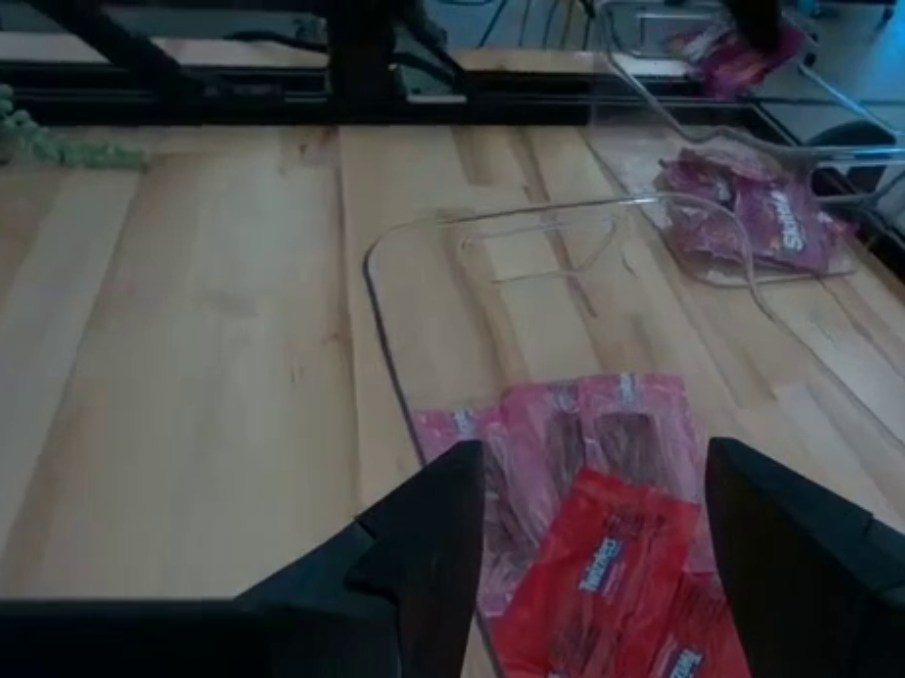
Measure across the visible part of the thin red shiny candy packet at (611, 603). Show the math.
True span ≈ 5.5 cm
Edges: (525, 577), (665, 620)
Apparent span = √((665 − 525)² + (620 − 577)²) = 146 px
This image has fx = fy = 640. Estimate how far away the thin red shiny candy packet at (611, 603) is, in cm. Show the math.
Distance = focal length × true span ÷ apparent span = 640 × 5.5 ÷ 146 = 24.1 cm
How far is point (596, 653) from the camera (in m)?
0.228
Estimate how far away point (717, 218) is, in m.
0.476
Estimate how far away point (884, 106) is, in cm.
298.2
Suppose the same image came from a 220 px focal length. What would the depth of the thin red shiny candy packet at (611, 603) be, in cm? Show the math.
Distance = focal length × true span ÷ apparent span = 220 × 5.5 ÷ 146 = 8.3 cm
